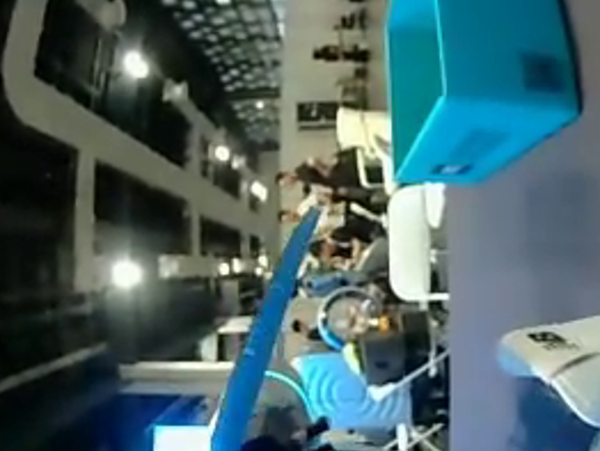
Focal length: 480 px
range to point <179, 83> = 26.6 ft.
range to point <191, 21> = 24.7 ft.
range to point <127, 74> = 23.8 ft.
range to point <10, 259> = 16.9 ft.
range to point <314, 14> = 22.6 ft.
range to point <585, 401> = 0.5 ft.
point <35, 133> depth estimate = 18.1 ft.
